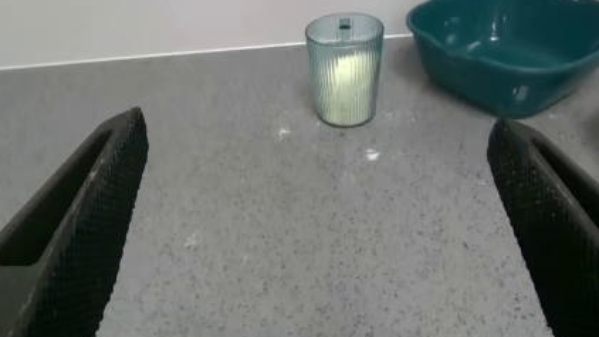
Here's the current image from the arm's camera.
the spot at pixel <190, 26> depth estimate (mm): 693
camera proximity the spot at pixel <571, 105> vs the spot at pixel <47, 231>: spot at pixel <47, 231>
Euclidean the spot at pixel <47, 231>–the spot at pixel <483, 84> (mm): 493
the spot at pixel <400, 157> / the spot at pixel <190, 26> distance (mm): 400
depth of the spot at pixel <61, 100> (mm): 642
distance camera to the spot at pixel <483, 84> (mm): 498
